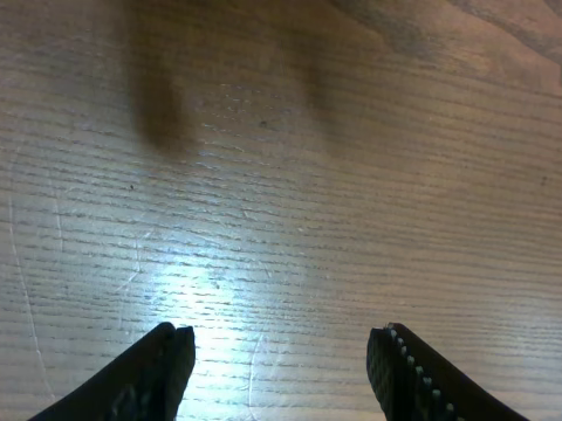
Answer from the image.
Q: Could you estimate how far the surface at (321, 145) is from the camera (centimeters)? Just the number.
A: 14.4
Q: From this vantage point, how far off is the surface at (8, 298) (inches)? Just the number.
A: 5.4
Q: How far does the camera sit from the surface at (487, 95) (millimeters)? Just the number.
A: 152
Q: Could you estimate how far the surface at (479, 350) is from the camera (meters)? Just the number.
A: 0.204
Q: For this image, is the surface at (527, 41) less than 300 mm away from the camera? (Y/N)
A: Y
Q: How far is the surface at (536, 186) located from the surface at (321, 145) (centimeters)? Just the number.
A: 10.7
